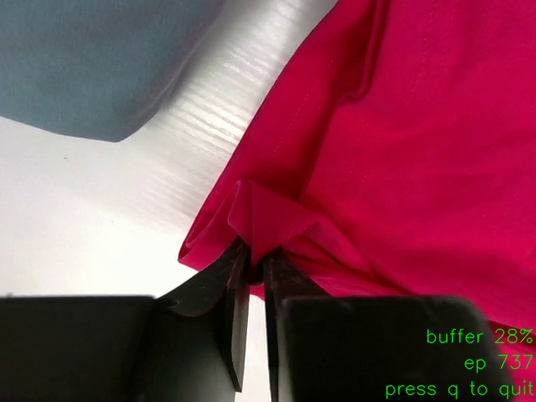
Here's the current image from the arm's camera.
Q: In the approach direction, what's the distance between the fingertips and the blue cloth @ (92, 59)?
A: approximately 1.7 cm
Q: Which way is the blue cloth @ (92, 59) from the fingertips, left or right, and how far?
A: left 4.9 cm
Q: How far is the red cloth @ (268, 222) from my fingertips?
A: approximately 2.2 cm
